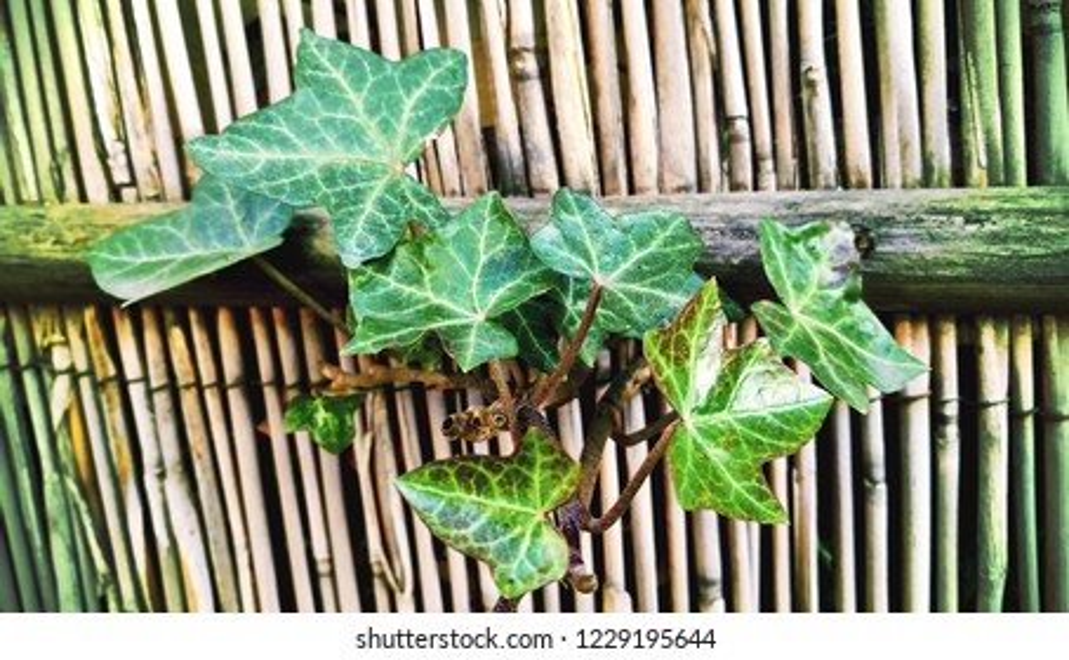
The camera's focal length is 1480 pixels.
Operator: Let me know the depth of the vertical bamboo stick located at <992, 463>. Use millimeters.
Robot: 483
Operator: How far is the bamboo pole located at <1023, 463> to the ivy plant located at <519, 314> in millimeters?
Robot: 176
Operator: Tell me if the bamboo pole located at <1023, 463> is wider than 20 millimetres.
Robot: no
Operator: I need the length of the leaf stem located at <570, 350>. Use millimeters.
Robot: 38
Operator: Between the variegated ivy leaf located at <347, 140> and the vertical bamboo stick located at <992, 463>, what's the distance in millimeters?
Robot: 232
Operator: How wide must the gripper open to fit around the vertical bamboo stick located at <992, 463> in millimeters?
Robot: 10
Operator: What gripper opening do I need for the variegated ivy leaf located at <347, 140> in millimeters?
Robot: 69
